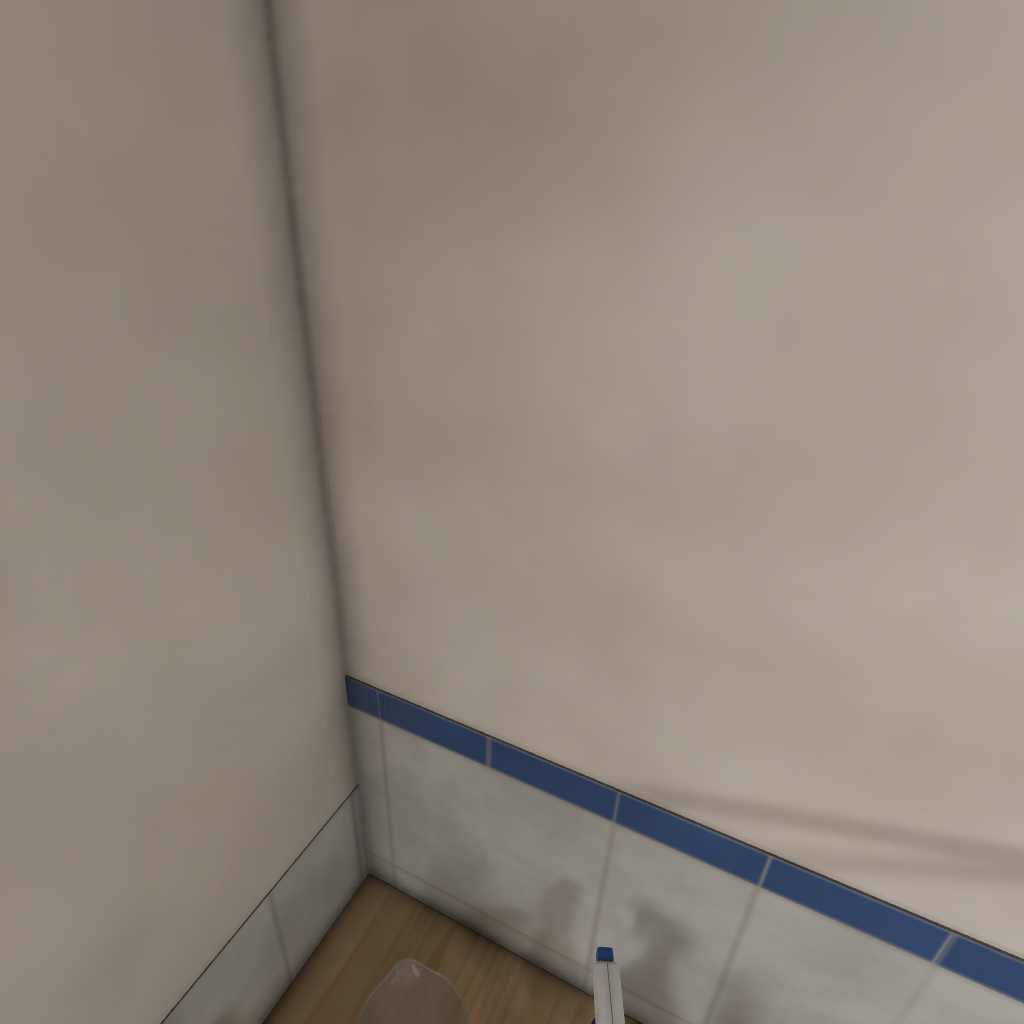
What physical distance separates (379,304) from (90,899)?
54.2cm

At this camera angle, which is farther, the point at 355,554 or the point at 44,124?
the point at 355,554

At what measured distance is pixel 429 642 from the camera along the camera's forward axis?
2.287ft

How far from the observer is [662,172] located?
15.93 inches

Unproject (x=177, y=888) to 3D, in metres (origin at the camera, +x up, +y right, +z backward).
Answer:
(-0.359, -0.319, -0.616)

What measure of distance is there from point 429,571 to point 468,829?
38.0 centimetres

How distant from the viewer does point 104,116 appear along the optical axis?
391 mm

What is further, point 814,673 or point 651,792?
point 651,792

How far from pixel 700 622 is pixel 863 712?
13.8cm

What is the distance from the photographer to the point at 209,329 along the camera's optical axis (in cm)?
49.5

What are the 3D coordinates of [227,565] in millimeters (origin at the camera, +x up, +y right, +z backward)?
(-47, -252, -571)

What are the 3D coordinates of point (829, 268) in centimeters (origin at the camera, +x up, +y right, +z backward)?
(14.6, 19.0, -38.7)

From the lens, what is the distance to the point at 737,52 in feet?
1.189

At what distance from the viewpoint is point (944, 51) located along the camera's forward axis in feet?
1.068

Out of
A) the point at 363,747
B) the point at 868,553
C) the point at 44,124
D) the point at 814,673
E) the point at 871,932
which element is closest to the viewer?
the point at 44,124

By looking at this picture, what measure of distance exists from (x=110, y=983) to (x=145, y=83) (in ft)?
2.346

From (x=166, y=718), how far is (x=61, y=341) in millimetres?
320

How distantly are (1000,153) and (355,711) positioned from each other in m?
0.790

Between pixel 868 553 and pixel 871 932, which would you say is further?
pixel 871 932

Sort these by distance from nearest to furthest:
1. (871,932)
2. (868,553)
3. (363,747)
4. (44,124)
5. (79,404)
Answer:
1. (44,124)
2. (79,404)
3. (868,553)
4. (871,932)
5. (363,747)

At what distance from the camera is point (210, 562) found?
1.814 ft

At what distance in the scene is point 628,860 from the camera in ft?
2.307

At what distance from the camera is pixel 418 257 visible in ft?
1.657
